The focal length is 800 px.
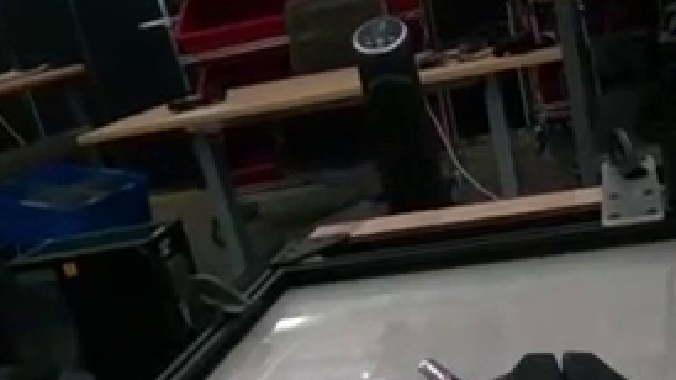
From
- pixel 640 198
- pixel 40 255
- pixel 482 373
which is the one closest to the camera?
pixel 482 373

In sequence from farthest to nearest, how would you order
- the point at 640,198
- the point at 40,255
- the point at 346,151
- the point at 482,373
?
the point at 346,151, the point at 40,255, the point at 640,198, the point at 482,373

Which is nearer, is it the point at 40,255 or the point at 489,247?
the point at 489,247

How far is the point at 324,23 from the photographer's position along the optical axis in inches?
138.23

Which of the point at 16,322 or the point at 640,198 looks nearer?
the point at 640,198

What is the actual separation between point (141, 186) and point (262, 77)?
78.4 cm

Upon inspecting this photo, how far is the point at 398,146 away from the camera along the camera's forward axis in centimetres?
172.3

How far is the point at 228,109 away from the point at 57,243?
0.789m

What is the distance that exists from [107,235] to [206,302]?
6.597 feet

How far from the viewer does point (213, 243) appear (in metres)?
3.639

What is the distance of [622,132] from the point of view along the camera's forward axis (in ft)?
2.100

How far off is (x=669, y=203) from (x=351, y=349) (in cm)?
28.9

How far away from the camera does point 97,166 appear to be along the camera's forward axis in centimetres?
379.0

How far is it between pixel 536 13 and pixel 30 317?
199.1 centimetres

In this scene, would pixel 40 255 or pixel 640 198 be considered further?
pixel 40 255

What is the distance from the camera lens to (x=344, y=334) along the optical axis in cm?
59.5

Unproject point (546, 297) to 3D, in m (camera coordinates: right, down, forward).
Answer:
(0.151, 0.077, 0.560)

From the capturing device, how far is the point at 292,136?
355.1cm

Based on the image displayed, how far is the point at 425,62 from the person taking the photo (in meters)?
2.965

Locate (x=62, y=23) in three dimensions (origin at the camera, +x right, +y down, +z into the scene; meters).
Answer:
(-1.325, -0.811, 4.305)

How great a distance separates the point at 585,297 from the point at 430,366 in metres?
0.137

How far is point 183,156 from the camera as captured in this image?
151.92 inches

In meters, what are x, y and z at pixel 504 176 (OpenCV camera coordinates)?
(0.668, -0.055, 3.144)
